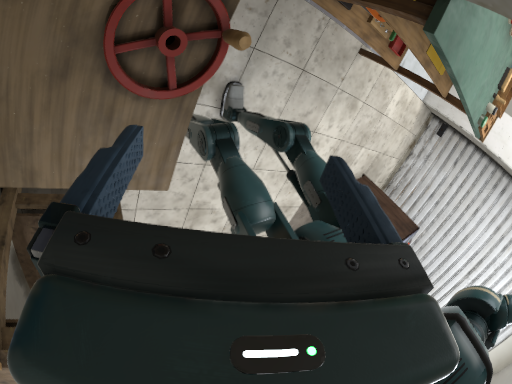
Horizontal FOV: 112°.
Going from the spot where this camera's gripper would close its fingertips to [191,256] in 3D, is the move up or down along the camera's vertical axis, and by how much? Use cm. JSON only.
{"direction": "down", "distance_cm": 3.7}

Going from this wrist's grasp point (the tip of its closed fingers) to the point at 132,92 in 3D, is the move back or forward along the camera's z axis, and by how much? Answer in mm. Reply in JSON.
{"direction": "forward", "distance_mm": 117}

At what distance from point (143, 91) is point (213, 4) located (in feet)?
0.426

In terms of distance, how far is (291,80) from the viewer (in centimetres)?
128.7

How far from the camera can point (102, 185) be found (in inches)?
3.48

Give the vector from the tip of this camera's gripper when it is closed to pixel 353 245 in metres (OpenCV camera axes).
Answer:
(0.040, 0.039, -0.077)

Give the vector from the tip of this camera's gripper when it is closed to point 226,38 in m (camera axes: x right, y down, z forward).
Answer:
(-0.022, -0.147, 0.102)

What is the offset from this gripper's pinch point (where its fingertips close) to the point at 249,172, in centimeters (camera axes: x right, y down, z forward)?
(-0.5, -2.5, 48.0)

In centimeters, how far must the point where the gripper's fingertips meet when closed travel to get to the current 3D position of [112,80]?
21.8

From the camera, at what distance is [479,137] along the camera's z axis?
103.3 cm

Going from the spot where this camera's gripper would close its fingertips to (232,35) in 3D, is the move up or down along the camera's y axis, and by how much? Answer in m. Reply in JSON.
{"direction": "up", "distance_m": 0.142}

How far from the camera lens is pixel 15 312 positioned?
0.781 meters

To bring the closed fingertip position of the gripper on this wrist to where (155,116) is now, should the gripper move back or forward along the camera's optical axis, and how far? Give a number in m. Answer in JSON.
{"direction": "forward", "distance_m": 0.165}

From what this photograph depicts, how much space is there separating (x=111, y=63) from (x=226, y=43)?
0.451 feet

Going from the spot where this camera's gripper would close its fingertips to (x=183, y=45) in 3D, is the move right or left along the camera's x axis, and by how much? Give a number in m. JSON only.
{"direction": "left", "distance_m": 0.067}

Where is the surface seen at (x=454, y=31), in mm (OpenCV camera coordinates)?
(440, -356, 383)

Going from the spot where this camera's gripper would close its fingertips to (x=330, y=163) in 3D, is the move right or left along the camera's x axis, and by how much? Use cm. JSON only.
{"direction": "right", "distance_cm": 5.6}

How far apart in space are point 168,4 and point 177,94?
112mm

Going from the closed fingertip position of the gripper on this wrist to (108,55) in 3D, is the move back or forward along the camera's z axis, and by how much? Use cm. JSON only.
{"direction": "forward", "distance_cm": 7.2}

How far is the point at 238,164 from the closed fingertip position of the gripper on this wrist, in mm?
494
